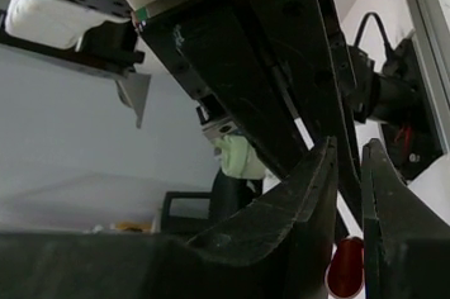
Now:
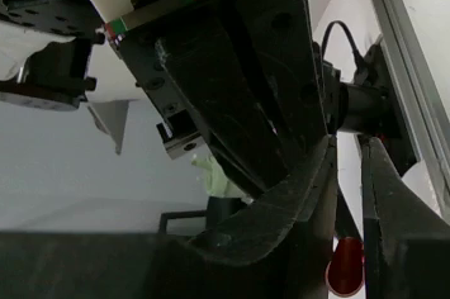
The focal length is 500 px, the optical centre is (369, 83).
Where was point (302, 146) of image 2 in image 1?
moved
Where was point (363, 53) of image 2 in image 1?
[394, 46]
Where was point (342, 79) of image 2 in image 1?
[375, 69]
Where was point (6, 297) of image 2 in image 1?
on the gripper
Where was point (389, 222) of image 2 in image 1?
on the gripper
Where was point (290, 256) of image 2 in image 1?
on the gripper
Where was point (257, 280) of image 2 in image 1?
on the gripper
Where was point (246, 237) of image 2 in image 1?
on the gripper
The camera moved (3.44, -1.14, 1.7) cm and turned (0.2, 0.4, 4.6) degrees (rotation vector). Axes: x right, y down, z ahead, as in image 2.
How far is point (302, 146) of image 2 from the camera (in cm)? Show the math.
Match in image 1: it moved, so can't triangulate
Depth: about 19.0 cm
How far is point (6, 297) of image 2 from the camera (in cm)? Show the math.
Match in image 1: it moves with the camera, so can't triangulate
Depth: about 3.2 cm
